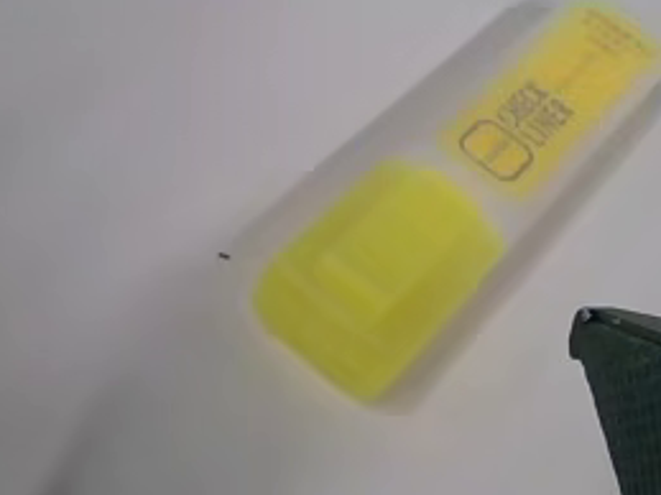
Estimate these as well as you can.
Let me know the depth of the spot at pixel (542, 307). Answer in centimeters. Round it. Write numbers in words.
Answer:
Eighteen centimetres
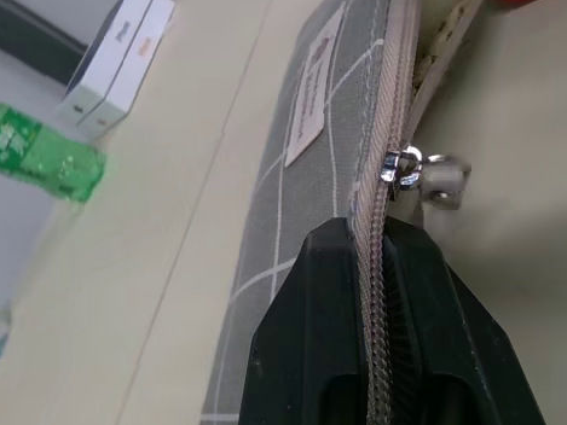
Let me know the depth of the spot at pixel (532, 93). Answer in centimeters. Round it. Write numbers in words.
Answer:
Thirteen centimetres
